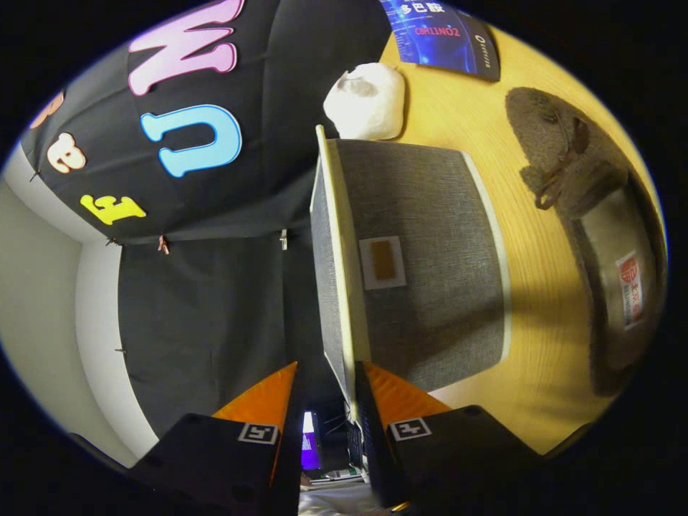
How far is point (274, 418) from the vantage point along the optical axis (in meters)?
0.073

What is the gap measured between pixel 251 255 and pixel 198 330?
1.666ft

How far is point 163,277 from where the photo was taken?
3.248 ft

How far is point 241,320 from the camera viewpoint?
3.227ft

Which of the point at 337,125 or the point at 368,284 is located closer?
the point at 368,284

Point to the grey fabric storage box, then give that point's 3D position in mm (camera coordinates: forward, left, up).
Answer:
(431, 265), at (168, -65, -6)

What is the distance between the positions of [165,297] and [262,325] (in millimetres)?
569

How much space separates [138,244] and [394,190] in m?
1.540

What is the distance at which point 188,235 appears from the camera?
1095 mm

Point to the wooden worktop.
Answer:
(538,344)

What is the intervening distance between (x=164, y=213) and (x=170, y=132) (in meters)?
0.601

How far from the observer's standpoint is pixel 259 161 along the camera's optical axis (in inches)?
29.88

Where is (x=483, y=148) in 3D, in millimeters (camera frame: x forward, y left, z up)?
(211, -164, 147)

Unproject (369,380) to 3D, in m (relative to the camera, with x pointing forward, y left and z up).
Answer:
(0.110, -0.015, -0.075)

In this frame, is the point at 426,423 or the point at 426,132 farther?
the point at 426,132

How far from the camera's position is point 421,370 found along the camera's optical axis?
155 mm

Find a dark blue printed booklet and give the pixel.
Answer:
[441,32]

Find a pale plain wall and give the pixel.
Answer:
[44, 301]

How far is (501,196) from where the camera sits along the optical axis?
7.90 inches

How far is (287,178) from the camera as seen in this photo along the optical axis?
0.895m

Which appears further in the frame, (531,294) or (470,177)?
(470,177)
